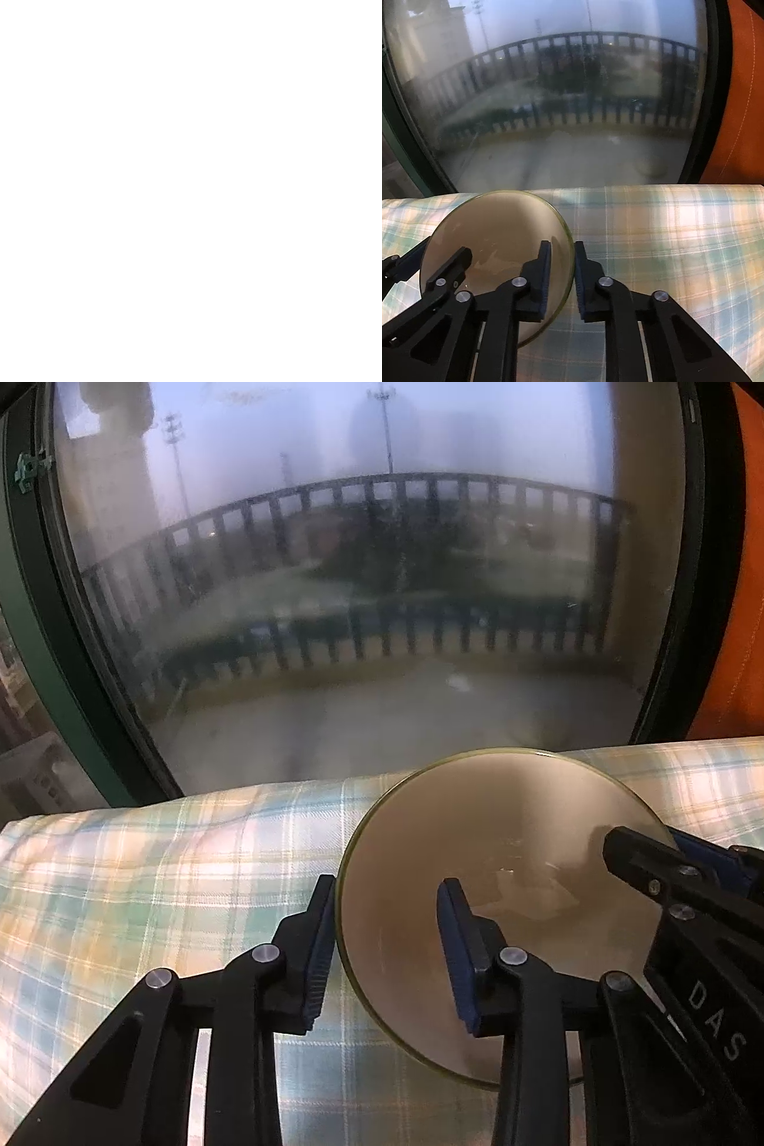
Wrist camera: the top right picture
Prompt: Give me the depth of the point at (x=637, y=224). Reply in plain English.
Response: Roughly 183 millimeters from the viewpoint.

Prompt: How far away from the viewer does the plaid cloth at pixel (x=680, y=235) sit? Reply in plain English.
Response: 170 millimeters from the camera.

Prompt: Which is the far one, the point at (x=429, y=122) or the point at (x=619, y=293)? Reply in plain English.
Response: The point at (x=429, y=122) is deeper.

Prompt: Which one is less deep in the scene, the point at (x=588, y=279) or the point at (x=682, y=229)? Reply in plain English.
Response: The point at (x=588, y=279) sits closer.

Prompt: is the point at (x=498, y=87) closer than 100 millimeters to the camera
Response: no

Prompt: Distance of the point at (x=595, y=82) from the lens? Reply in plain English.
Response: Maybe 293 millimeters.

Prompt: how far apart the plaid cloth at pixel (x=680, y=235) and the point at (x=682, y=229)
Reply in plain English.
Response: My estimate is 9 millimeters.

